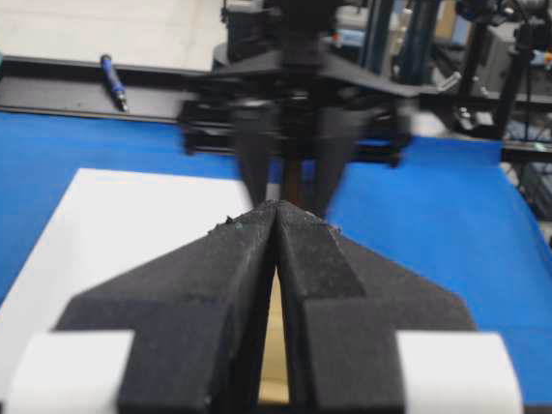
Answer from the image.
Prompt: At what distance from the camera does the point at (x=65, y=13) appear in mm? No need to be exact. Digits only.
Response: 3043

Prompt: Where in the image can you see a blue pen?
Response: (x=112, y=82)

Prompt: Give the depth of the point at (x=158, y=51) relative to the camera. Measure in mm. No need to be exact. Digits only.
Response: 2735

